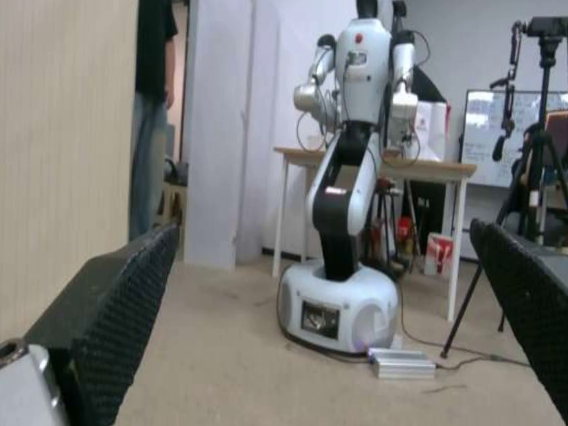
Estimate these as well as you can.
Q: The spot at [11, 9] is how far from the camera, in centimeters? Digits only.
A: 107.3
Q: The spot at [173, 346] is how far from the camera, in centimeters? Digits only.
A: 123.9
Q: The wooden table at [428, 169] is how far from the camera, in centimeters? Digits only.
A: 189.0
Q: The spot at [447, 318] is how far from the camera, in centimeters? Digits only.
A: 186.8
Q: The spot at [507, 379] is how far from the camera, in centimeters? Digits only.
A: 127.8
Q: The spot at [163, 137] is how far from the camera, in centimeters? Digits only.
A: 173.8
